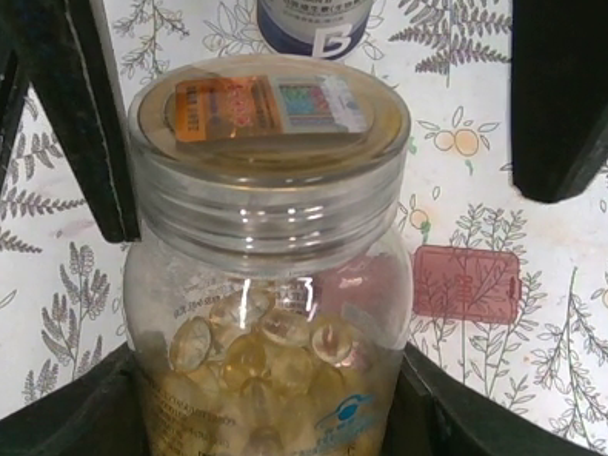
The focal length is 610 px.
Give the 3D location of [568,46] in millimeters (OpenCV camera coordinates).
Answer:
(39, -26, 91)

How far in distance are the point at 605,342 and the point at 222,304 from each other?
0.216 meters

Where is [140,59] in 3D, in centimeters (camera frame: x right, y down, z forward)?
(-7.4, -7.6, 27.5)

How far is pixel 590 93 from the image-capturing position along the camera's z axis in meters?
0.089

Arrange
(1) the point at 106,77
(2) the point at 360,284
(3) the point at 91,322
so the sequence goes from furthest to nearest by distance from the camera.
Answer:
(3) the point at 91,322 → (2) the point at 360,284 → (1) the point at 106,77

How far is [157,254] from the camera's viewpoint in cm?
8.9

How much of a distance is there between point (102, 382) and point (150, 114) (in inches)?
1.96

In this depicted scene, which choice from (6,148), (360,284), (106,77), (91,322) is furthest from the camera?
(6,148)

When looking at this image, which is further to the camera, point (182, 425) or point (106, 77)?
point (182, 425)

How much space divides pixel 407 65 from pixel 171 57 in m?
0.107

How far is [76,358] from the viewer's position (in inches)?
9.17

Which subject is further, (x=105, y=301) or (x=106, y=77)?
(x=105, y=301)

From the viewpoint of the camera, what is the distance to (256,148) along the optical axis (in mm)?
76

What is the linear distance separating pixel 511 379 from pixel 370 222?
0.186 m

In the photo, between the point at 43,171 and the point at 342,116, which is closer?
the point at 342,116

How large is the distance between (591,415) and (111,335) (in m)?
0.195

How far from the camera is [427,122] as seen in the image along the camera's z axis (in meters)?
0.276

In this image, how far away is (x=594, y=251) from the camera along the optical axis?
0.263 meters

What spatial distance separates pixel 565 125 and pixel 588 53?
1.1 cm

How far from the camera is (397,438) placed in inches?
4.48

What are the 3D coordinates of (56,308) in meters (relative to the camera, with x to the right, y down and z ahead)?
(-0.100, 0.033, 0.238)

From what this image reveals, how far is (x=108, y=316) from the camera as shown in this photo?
0.239 m

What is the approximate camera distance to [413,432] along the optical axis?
0.101 m
